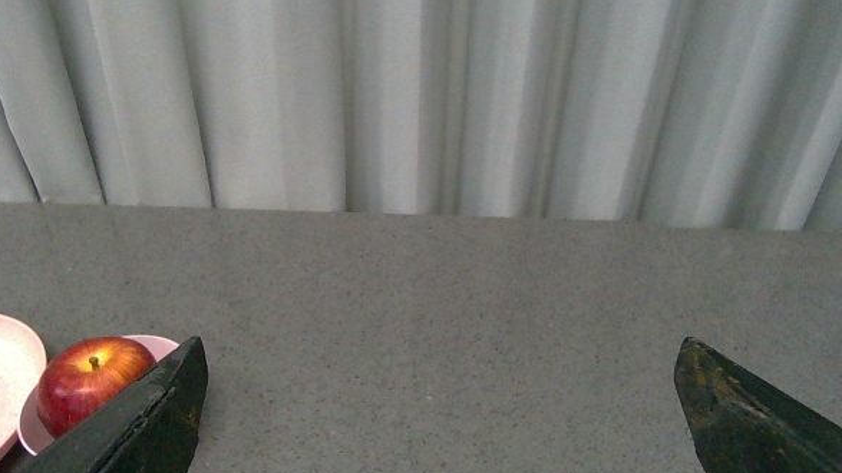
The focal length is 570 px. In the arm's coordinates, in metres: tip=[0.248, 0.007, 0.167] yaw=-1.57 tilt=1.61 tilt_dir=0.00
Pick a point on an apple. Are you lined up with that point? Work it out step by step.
Apple: pixel (89, 379)
Going straight down, the gripper lands: below the image
Offset right in the image: about -0.208 m
Offset up in the image: about 0.207 m
Image right, in the arm's axes = (cos(yaw), sin(yaw)) = (cos(-1.57), sin(-1.57)) = (0.001, -1.000)
Image up, in the arm's axes = (-sin(yaw), cos(yaw)) = (1.000, 0.001)
Move = offset right * image right + offset up * image up = -0.208 * (0.001, -1.000) + 0.207 * (1.000, 0.001) = (0.207, 0.208) m
New position = tip + move = (0.248, 0.007) + (0.207, 0.208) = (0.455, 0.215) m
Length of the move = sqrt(0.207^2 + 0.208^2) = 0.293 m
Lined up (within 0.02 m)? 0.293 >= 0.02, so no
